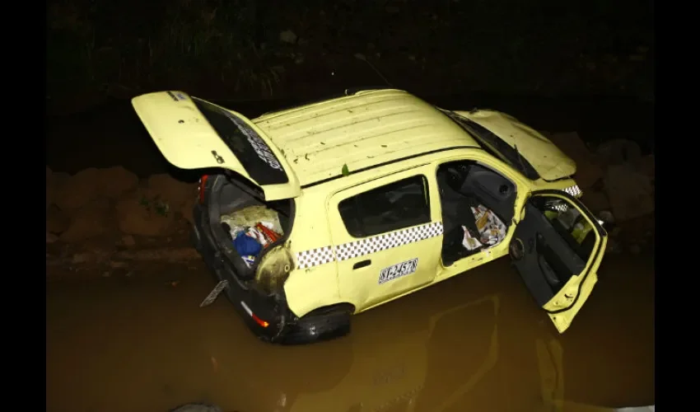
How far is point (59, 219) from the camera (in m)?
5.152
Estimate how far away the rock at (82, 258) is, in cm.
512.5
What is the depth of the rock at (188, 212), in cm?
545.3
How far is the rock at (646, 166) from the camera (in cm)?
644.9
